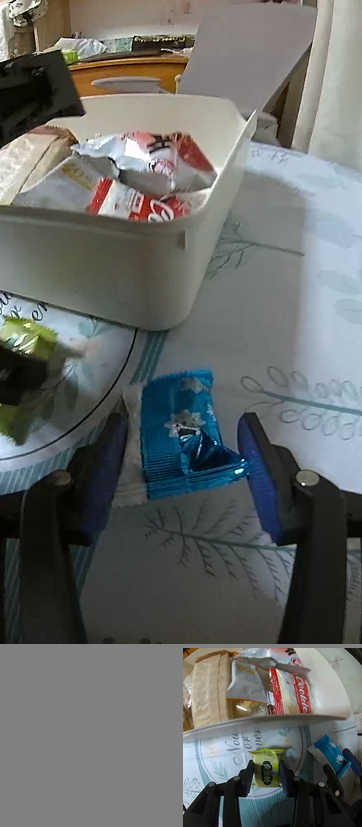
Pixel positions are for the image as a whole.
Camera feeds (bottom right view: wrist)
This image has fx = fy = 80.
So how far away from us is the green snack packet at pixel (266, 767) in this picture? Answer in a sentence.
The camera is 0.097 m from the green snack packet at pixel (266, 767).
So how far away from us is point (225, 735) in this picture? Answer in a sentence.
The camera is 0.101 m from point (225, 735).
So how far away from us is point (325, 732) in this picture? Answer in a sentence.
The camera is 0.120 m from point (325, 732).
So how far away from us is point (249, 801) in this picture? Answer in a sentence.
The camera is 0.102 m from point (249, 801).
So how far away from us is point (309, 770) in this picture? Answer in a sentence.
The camera is 0.114 m from point (309, 770).
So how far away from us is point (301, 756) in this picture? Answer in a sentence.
The camera is 0.114 m from point (301, 756).
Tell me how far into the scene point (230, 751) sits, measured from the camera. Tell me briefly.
Estimated at 0.104 m.
